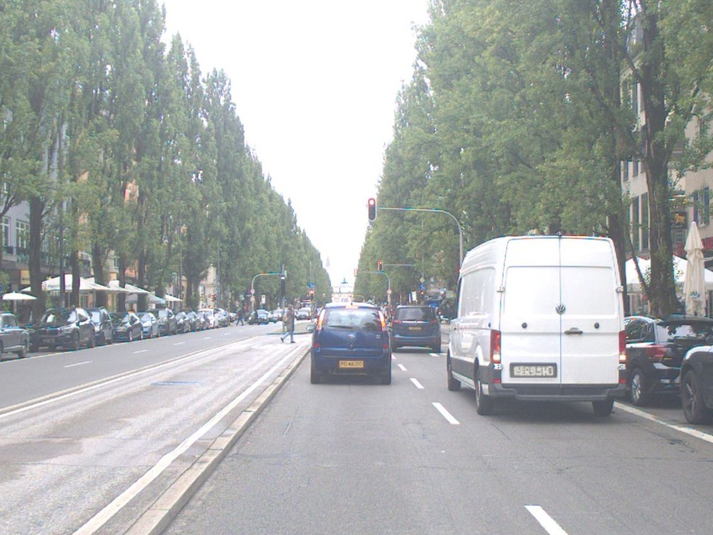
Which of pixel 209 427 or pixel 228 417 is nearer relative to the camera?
pixel 209 427

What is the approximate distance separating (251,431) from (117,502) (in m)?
5.40

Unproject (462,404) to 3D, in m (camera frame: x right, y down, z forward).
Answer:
(1.71, 2.12, 16.61)

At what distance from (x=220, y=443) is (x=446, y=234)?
67176 millimetres

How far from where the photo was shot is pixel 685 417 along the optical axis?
14973 millimetres

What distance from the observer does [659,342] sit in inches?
648

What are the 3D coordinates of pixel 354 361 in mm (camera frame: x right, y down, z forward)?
(-38, 1798, 20752)

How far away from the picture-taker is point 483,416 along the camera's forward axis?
587 inches

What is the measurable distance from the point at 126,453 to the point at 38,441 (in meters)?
1.43

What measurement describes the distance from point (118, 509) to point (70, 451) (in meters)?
3.04

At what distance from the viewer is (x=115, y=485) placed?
829 centimetres

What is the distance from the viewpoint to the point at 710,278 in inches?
1523

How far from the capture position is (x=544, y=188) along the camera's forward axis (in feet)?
126

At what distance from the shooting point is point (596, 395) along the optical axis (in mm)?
14086

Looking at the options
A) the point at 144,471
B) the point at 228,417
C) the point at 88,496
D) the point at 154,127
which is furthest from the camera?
the point at 154,127

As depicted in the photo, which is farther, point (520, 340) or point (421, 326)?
point (421, 326)

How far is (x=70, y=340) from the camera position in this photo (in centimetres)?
4063

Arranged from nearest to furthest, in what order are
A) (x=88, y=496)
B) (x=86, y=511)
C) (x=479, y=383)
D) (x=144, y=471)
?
(x=86, y=511), (x=88, y=496), (x=144, y=471), (x=479, y=383)

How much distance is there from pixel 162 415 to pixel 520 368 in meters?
4.89

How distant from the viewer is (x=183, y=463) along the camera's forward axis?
9521 millimetres

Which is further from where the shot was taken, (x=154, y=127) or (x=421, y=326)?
(x=154, y=127)

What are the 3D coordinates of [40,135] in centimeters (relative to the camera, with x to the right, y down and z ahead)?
(-1490, -592, 4921)

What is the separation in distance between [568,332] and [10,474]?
8.09 metres
